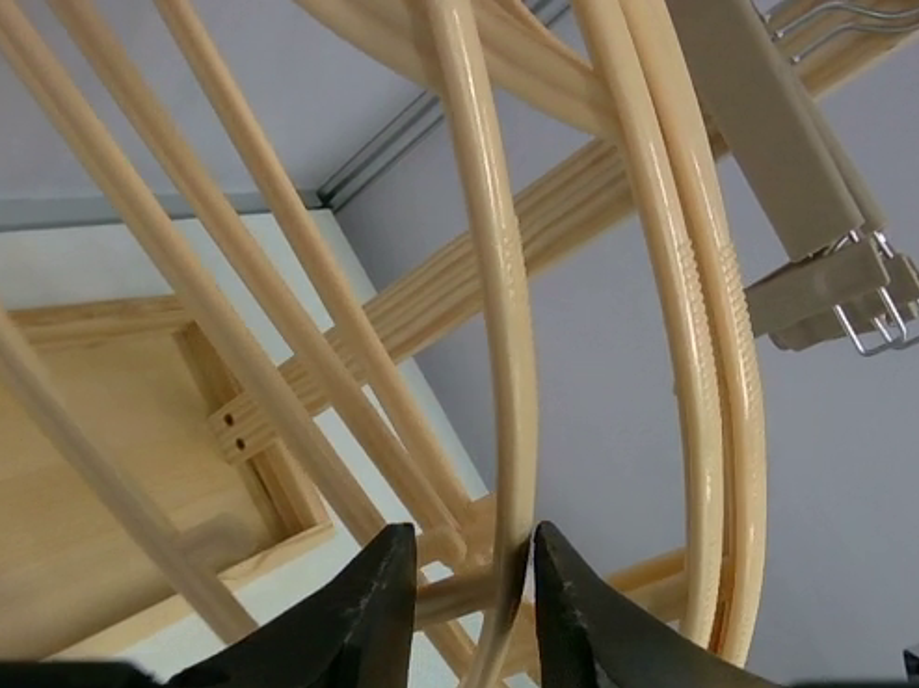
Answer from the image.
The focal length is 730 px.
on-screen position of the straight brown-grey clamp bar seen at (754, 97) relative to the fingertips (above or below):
above
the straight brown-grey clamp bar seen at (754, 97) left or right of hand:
right
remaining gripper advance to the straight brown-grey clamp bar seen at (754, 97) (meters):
0.190
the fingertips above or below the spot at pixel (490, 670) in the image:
above
